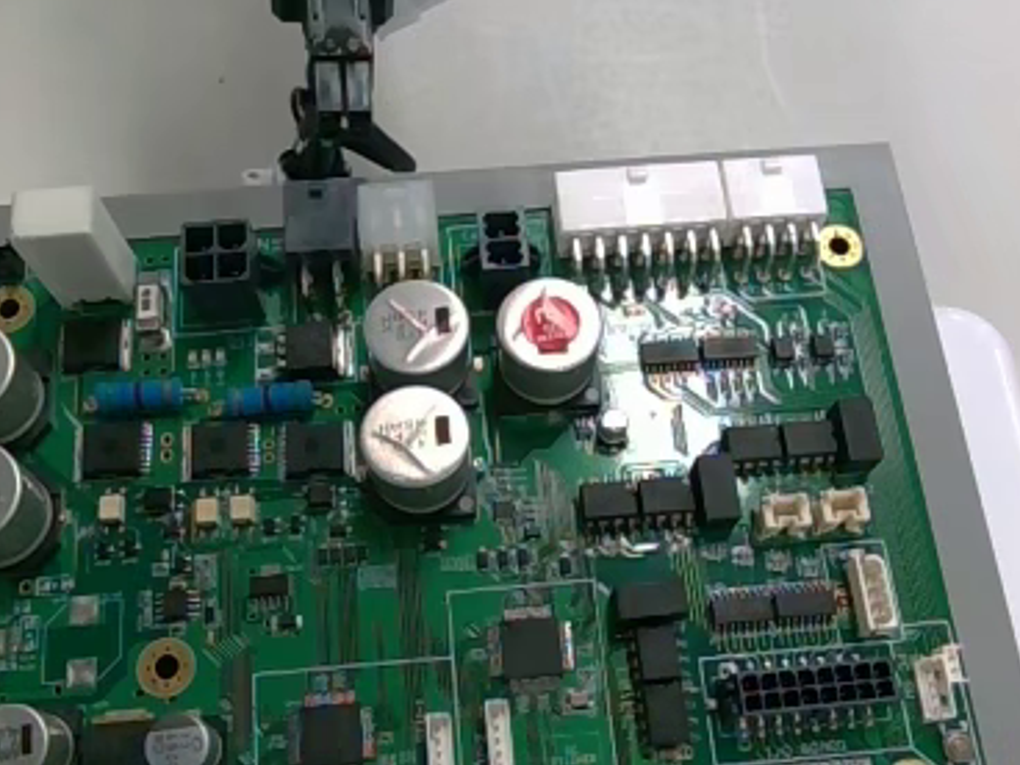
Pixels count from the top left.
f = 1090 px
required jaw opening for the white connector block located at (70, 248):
1.8 centimeters
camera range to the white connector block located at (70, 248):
18.2 centimeters
